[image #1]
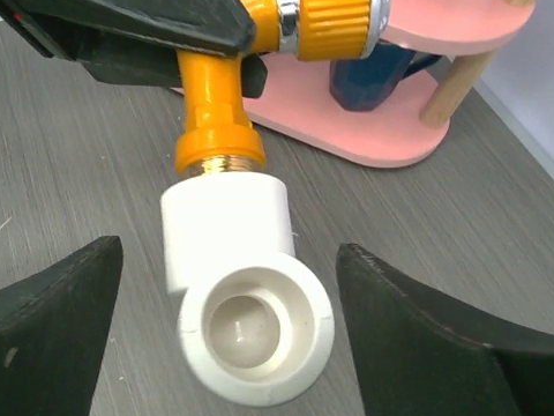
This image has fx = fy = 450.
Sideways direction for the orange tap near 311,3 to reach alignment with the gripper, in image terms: left.
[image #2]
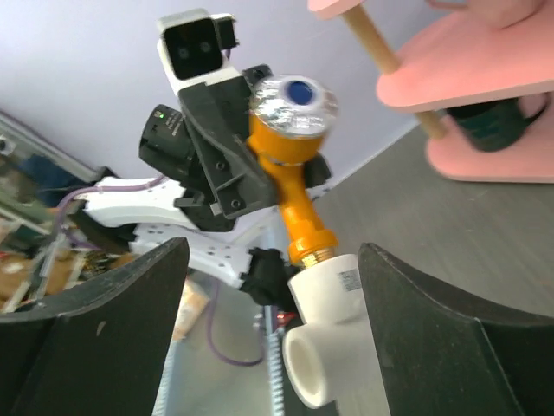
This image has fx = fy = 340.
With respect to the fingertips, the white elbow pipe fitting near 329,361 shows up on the right side of the frame.
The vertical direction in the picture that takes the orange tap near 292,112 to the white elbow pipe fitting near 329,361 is down.
